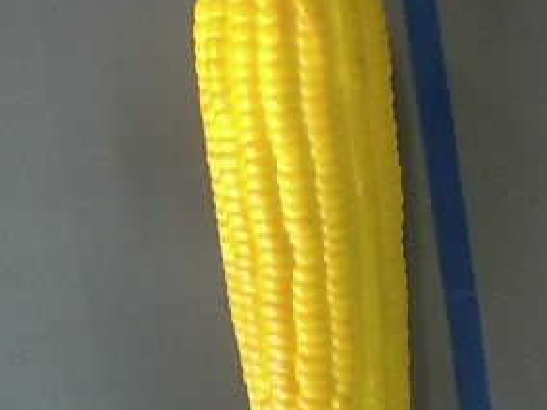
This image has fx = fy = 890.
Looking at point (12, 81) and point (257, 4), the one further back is point (12, 81).
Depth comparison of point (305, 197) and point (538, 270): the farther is point (538, 270).
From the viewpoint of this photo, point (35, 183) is 10.2 in away.
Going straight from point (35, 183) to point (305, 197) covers 3.4 in.
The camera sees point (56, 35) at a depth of 9.9 in.
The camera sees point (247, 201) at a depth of 8.9 in.
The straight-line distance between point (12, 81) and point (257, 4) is 3.2 in.
